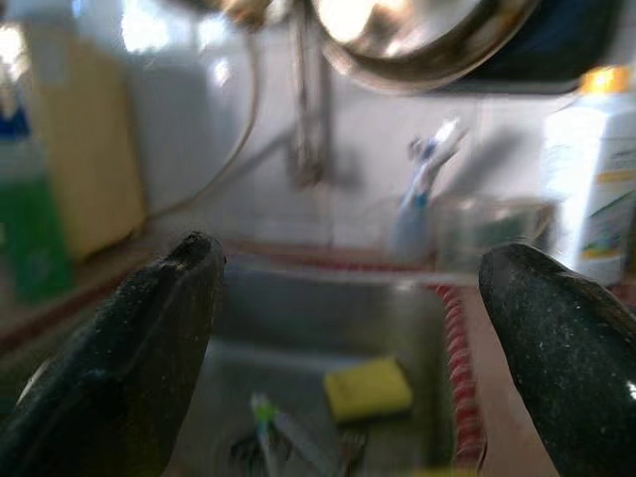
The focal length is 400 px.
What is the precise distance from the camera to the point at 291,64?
54.0 cm

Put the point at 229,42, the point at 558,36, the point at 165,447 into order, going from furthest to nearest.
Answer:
1. the point at 229,42
2. the point at 558,36
3. the point at 165,447

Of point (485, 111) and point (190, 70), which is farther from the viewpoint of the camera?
point (190, 70)

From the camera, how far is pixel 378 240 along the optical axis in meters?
0.58

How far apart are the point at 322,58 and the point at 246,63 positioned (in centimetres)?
11.0

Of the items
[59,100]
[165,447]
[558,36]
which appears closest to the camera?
[165,447]

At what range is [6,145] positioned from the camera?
397 mm

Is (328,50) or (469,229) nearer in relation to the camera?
(469,229)

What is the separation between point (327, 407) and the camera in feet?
1.62

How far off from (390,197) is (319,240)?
5.00 inches

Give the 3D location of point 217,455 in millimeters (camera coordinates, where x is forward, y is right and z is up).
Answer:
(438, -112, -246)

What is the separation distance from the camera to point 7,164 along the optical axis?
0.40m

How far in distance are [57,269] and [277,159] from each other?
309 millimetres

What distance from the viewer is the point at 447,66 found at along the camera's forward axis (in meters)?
0.45

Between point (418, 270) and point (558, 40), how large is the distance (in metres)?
0.29

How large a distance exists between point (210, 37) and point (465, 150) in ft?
1.26

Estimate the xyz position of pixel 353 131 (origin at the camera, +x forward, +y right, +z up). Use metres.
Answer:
(0.547, 0.047, 0.137)

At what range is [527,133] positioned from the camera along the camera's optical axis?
493mm

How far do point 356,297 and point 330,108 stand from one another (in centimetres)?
25.6

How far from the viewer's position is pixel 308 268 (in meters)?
0.53

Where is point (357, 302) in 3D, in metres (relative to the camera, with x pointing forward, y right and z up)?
(0.514, 0.050, -0.090)

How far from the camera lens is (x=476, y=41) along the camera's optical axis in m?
0.42
